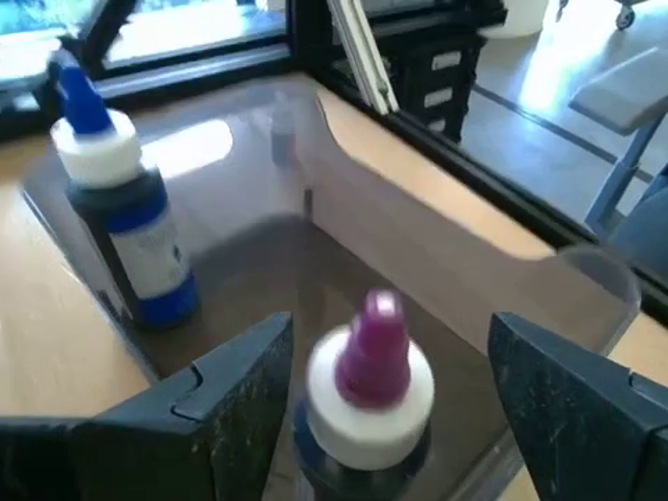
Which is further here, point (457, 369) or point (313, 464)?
point (457, 369)

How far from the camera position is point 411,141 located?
1.193 ft

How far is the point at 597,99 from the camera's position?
25.00 inches

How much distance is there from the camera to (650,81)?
64.9cm

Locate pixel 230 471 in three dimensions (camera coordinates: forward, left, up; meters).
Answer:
(0.068, 0.016, -0.033)

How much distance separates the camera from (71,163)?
0.532 ft

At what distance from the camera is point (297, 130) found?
0.816 ft

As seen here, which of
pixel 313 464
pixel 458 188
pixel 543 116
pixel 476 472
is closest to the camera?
pixel 313 464

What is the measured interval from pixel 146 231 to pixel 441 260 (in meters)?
0.141

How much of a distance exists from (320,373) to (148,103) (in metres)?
0.349

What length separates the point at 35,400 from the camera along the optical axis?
0.643 feet

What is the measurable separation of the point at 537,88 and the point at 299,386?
2.558 metres

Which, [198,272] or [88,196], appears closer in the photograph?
[88,196]

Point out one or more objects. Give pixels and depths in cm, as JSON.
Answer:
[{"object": "blue-tipped bottle", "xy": [118, 195], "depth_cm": 17.0}, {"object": "purple-tipped food coloring bottle", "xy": [369, 369], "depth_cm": 8.6}]

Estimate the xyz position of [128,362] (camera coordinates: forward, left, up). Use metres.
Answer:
(0.211, 0.096, -0.053)

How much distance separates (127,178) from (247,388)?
127 millimetres

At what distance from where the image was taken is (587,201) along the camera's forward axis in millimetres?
1643

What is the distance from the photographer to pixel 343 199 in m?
0.256
